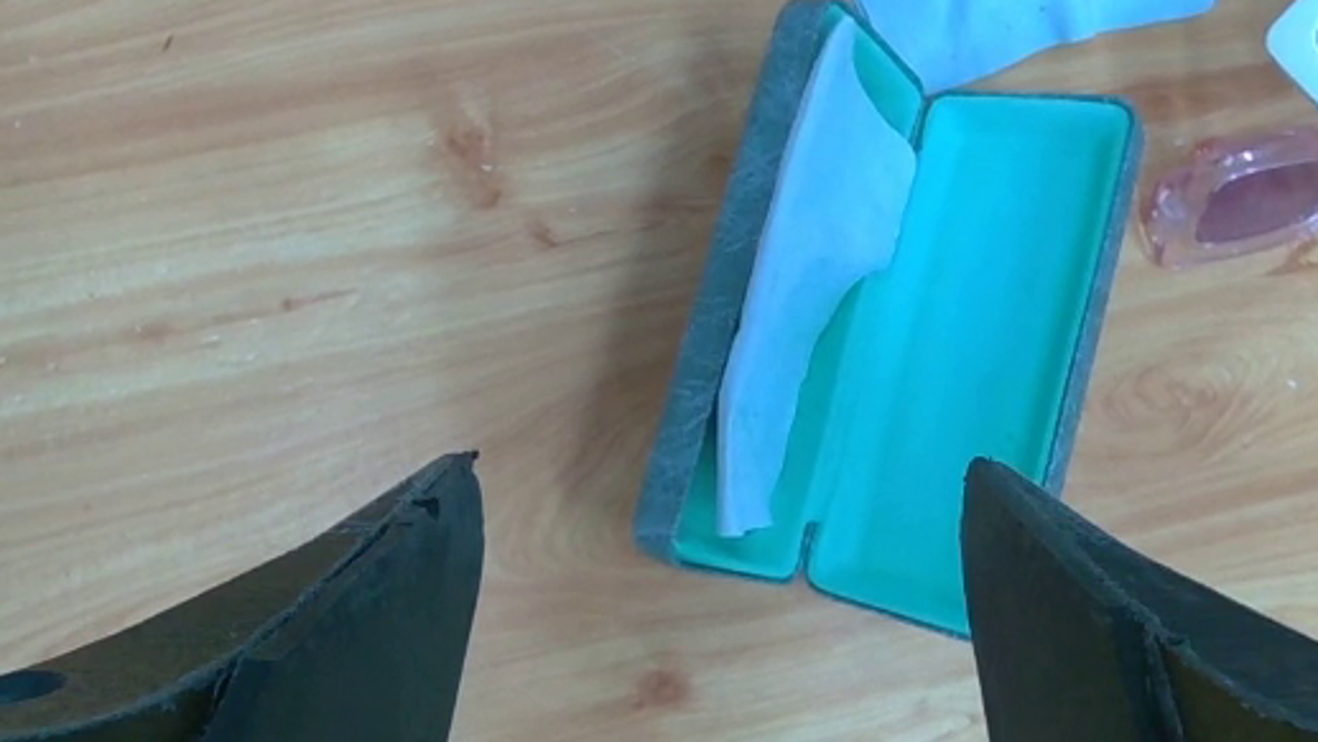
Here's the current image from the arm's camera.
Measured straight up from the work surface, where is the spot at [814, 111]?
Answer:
0.061 m.
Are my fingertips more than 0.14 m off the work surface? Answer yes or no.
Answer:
Yes.
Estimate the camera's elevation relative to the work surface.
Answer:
0.337 m.
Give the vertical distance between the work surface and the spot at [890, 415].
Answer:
0.019 m.
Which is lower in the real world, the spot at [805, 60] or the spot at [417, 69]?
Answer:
The spot at [417, 69].
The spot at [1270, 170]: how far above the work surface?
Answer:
0.030 m.
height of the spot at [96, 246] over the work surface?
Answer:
0.000 m.
